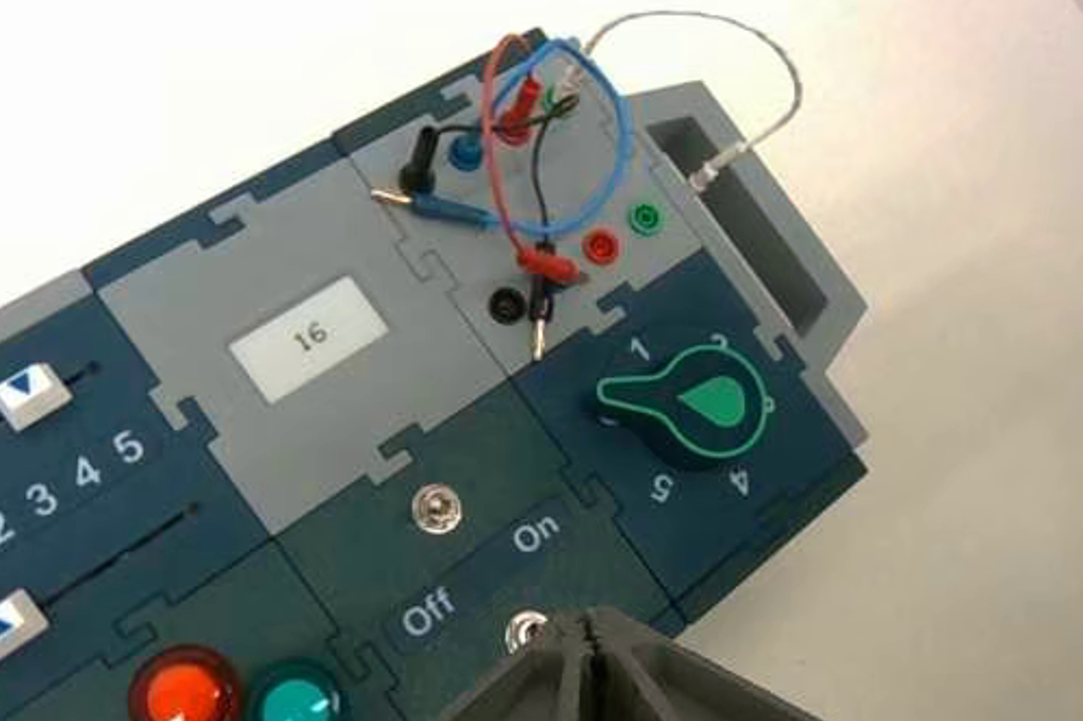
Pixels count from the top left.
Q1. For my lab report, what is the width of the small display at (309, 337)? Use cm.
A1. 2.5 cm

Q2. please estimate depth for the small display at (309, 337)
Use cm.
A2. 32.5 cm

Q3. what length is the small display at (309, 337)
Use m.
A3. 0.048 m

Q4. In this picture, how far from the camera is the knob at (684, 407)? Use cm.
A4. 33.2 cm

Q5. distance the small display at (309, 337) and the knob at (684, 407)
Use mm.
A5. 133 mm

